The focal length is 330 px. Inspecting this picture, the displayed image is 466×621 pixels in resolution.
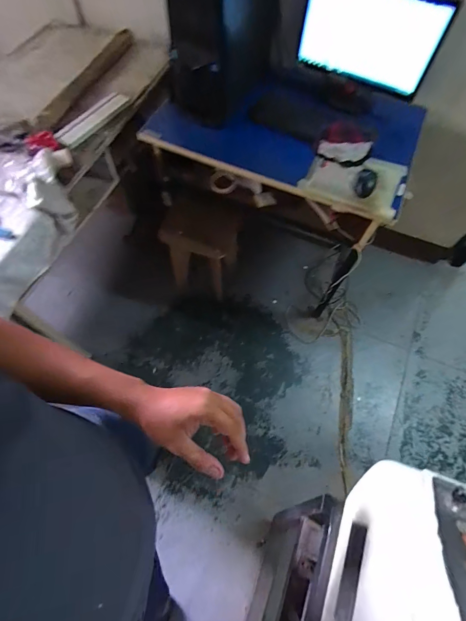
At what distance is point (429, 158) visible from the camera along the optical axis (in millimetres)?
1441

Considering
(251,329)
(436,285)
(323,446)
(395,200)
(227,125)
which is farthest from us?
(436,285)

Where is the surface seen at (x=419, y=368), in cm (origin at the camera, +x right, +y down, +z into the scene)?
(95.5, 29.8, 166.9)

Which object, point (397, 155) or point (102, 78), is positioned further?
point (102, 78)

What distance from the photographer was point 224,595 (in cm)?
118.3

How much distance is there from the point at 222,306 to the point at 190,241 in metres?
0.470

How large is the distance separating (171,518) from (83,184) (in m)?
1.344

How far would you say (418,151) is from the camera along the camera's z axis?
141.5 centimetres

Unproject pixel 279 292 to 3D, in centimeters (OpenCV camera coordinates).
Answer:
(26.4, -10.4, 184.6)

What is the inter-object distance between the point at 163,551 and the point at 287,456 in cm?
61.6

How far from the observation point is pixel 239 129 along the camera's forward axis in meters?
1.237

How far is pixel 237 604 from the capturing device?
116.0 cm

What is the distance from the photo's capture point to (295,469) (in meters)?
1.428

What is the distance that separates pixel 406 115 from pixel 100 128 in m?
1.086

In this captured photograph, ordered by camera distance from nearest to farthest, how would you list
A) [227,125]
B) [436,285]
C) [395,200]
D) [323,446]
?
[395,200]
[227,125]
[323,446]
[436,285]

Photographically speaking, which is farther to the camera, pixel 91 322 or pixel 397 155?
pixel 91 322

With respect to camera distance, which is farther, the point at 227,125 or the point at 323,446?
the point at 323,446

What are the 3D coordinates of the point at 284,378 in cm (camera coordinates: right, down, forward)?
(25.2, 33.4, 161.1)

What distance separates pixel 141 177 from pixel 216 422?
47.55 inches

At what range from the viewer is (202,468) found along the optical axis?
0.410 m

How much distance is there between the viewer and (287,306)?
1792mm

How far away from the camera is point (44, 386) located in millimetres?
403

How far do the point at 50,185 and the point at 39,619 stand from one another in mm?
1052
